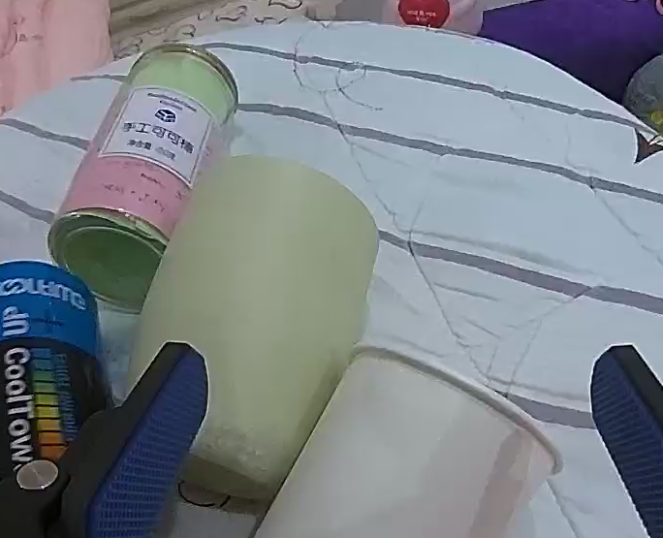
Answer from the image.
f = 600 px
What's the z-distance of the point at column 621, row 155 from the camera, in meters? 0.284 meters
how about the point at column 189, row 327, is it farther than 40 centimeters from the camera no
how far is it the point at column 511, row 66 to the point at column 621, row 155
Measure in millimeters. 107 millimeters
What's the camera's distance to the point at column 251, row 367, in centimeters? 17.6 centimeters
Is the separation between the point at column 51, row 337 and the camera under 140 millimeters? no
